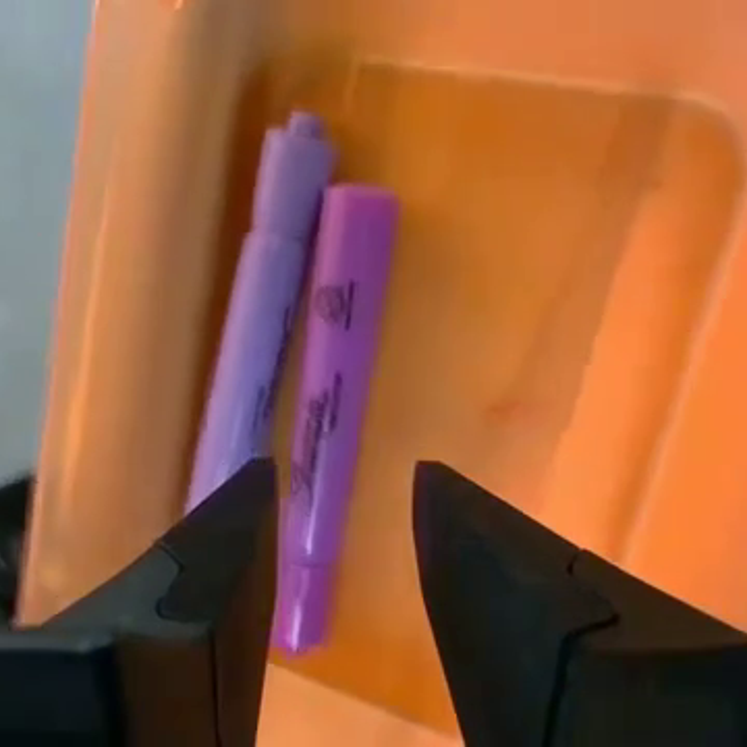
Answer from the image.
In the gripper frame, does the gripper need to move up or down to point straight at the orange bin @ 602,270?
Up
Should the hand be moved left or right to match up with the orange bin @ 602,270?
Right
